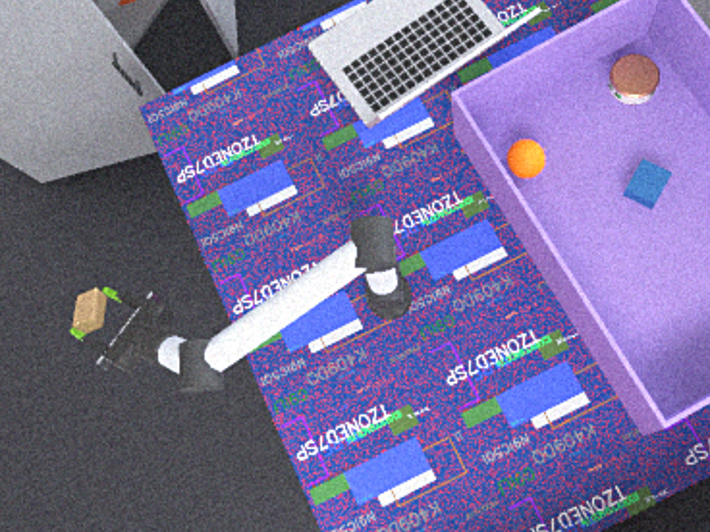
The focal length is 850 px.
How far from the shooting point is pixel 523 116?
150.4cm

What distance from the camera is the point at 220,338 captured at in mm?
1160

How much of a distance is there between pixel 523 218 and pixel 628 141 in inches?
11.23

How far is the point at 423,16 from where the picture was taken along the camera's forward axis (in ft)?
5.16

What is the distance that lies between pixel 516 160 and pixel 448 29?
0.31 meters

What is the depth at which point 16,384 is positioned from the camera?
2159 mm

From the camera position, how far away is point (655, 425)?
1224 mm

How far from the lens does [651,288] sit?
54.97 inches

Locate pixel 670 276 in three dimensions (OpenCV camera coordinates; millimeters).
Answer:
(521, 17, 1396)

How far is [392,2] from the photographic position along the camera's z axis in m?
1.59

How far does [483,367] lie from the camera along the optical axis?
1.41 m

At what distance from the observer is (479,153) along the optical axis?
139.1 cm

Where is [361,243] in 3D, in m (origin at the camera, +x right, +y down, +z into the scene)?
(0.009, -0.030, 1.120)

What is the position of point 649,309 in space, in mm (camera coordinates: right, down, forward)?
(483, 71, 1388)
